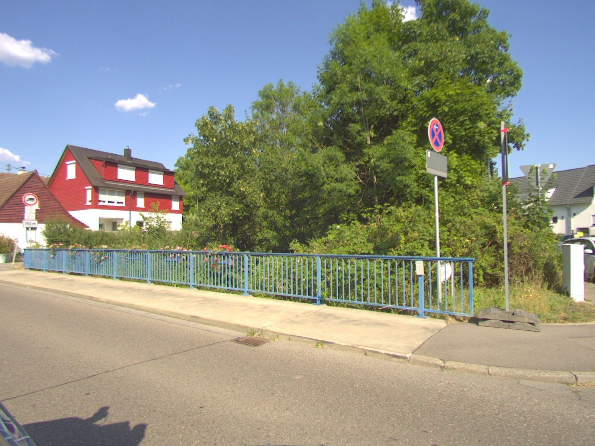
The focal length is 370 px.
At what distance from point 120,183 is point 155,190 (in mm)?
3918

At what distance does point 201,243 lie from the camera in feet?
68.5

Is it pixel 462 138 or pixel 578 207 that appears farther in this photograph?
pixel 578 207

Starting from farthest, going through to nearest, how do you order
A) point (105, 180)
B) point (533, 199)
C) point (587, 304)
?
point (105, 180) > point (533, 199) > point (587, 304)

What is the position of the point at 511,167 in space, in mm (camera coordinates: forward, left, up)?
(5575, -3152, 805)

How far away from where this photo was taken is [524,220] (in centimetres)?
854

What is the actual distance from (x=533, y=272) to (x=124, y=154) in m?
41.2

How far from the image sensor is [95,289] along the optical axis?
10345mm

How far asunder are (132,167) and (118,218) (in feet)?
17.5

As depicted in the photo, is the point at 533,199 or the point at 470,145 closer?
the point at 533,199

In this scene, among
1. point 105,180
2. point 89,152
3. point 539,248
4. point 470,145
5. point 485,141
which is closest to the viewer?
point 539,248

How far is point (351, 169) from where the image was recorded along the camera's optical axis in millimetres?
13499

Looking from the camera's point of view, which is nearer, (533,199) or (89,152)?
(533,199)

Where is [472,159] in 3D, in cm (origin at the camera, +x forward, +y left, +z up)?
(1289, -596, 211)

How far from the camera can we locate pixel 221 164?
1730cm

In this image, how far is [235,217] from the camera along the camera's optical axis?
19.2 m

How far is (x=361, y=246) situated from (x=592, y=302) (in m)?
4.60

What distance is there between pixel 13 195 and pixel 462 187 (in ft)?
104

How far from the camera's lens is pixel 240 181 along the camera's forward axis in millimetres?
18209

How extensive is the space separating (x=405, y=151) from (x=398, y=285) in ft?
15.2

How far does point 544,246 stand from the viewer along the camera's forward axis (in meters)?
8.38

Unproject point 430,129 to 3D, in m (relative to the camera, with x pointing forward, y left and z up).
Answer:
(6.61, -2.34, 1.60)

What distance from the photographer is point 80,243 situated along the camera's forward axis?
1733cm
